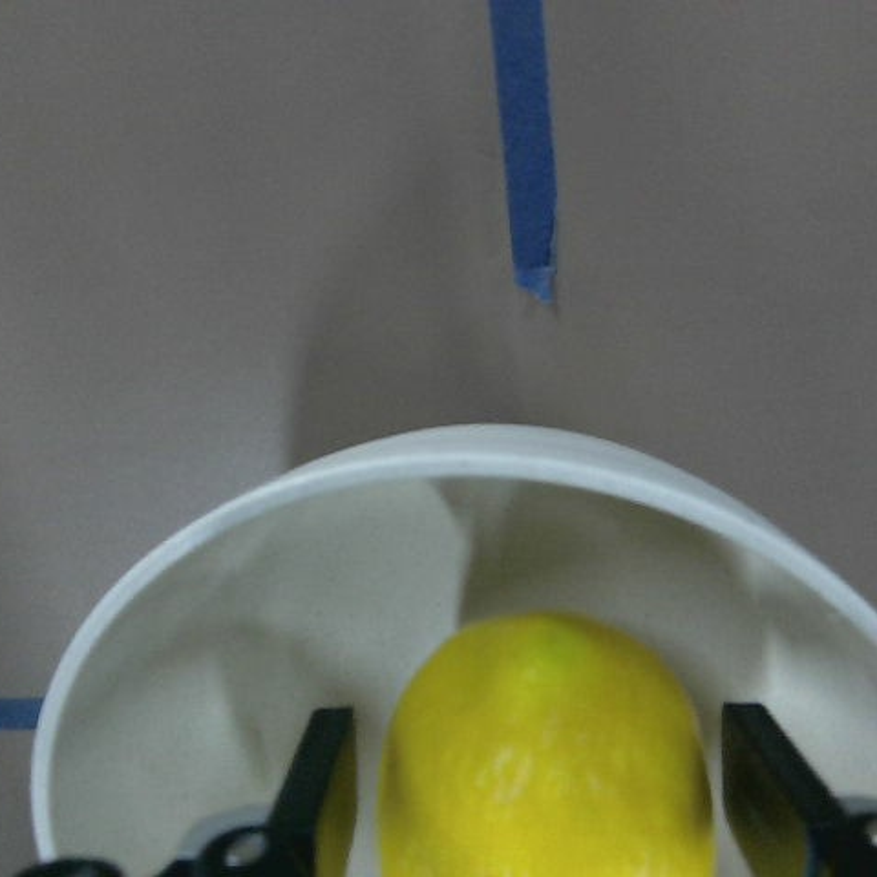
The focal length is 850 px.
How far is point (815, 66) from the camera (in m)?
0.156
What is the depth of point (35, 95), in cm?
17.4
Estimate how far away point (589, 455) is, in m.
0.154
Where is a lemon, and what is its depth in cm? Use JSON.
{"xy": [545, 744], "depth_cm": 15.0}
